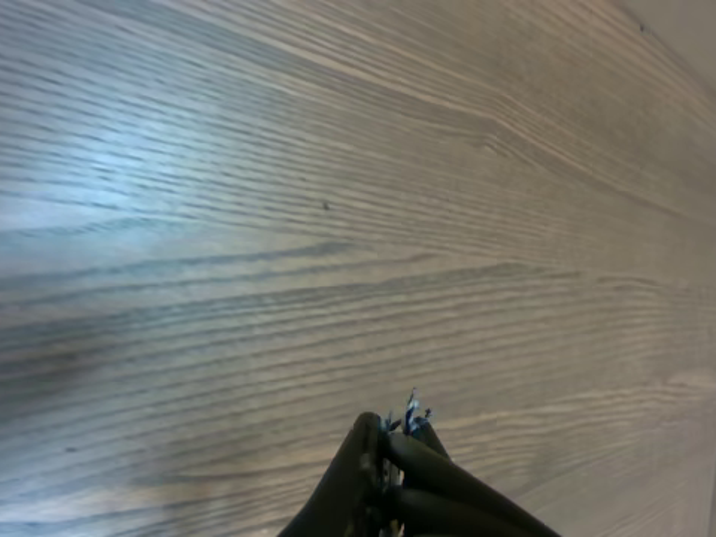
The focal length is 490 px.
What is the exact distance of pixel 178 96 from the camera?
0.23 metres

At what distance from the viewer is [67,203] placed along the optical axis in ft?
0.68

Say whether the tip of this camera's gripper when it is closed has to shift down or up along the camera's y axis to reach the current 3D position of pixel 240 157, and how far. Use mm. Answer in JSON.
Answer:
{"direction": "up", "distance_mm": 89}

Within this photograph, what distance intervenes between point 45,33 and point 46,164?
0.05m

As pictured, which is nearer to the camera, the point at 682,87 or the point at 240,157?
the point at 240,157

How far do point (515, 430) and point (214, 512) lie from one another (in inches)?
9.92

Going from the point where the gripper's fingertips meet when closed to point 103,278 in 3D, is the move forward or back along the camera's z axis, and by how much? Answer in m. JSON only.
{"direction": "forward", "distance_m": 0.122}

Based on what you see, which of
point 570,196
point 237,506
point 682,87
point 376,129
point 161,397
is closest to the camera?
point 161,397

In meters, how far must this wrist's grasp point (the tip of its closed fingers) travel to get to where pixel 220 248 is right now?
0.17

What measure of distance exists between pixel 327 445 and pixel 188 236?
146 millimetres

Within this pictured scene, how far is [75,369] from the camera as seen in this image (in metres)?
0.21

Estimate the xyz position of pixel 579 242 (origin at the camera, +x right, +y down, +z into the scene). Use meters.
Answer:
(0.204, -0.024, 0.429)

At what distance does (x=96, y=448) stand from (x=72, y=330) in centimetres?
5.4

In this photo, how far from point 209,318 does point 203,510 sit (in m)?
0.10

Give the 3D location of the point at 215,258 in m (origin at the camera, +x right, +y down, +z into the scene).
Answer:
(-0.068, -0.005, 0.243)

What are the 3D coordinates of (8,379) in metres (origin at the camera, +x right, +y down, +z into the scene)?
(-0.136, 0.044, 0.202)

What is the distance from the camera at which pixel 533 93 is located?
37.2 cm

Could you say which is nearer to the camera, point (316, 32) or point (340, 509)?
point (340, 509)

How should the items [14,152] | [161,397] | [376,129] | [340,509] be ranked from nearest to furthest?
[340,509]
[14,152]
[161,397]
[376,129]

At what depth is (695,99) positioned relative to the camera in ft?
1.82

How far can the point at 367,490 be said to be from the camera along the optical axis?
66mm

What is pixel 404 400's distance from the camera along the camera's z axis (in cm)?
32.3

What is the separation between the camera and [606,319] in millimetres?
472

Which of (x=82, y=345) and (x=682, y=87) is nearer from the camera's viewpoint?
(x=82, y=345)

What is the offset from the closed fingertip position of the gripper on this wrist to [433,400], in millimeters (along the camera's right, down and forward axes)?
(46, 59, 244)

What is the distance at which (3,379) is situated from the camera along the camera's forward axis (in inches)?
7.90

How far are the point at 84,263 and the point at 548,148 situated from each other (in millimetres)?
338
